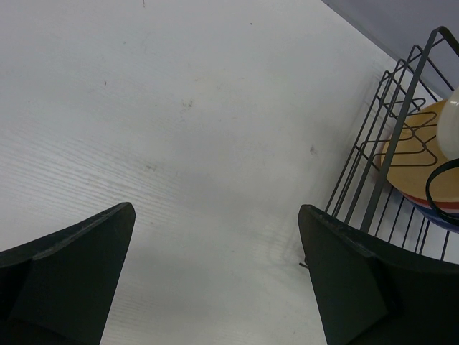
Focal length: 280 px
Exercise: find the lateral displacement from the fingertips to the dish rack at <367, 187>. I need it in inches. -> right 9 inches
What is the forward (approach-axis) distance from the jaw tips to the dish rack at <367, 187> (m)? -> around 0.19 meters
